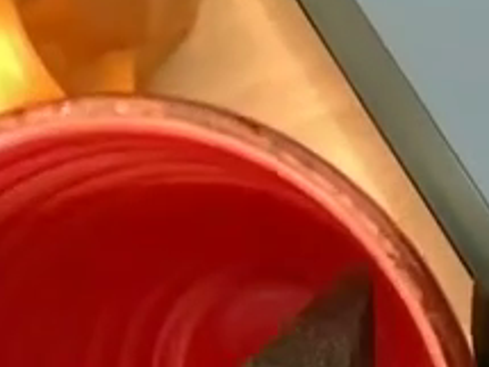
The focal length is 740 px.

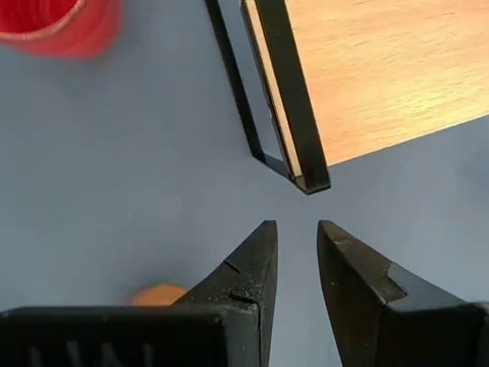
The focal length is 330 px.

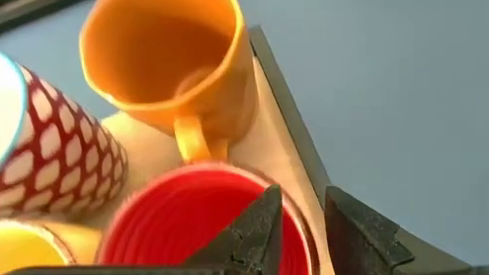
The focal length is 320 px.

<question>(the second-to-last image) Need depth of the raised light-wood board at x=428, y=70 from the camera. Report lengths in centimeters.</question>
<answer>16.0 cm.</answer>
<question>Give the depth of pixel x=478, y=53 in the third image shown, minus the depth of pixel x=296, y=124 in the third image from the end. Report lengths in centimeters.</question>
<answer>18.5 cm.</answer>
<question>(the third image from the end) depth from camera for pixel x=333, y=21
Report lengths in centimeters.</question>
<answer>15.7 cm.</answer>
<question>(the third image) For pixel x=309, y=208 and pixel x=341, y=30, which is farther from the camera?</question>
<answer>Pixel x=341, y=30.</answer>
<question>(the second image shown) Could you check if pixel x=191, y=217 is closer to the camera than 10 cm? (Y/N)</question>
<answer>N.</answer>
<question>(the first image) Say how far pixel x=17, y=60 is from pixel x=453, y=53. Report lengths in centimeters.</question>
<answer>24.8 cm.</answer>
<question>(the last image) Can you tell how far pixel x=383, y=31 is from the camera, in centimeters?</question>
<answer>41.0 cm.</answer>
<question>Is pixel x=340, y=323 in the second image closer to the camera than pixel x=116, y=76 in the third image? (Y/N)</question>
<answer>Y.</answer>
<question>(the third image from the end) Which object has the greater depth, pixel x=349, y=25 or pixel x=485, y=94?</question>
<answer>Pixel x=485, y=94.</answer>
